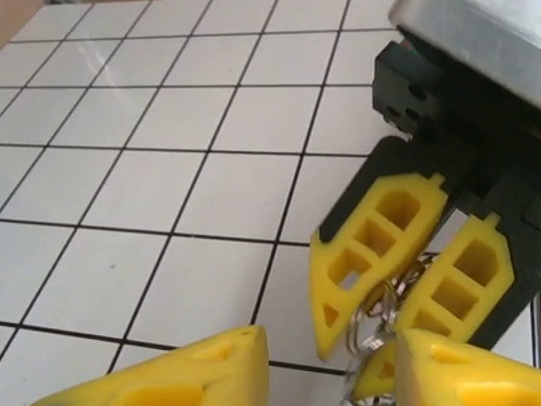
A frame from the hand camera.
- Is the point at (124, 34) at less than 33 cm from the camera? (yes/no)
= No
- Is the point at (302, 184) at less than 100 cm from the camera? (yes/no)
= Yes
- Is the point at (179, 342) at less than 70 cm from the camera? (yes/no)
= Yes
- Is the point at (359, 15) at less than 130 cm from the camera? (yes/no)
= Yes
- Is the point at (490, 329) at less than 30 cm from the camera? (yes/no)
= Yes
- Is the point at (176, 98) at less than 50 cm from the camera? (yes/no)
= No
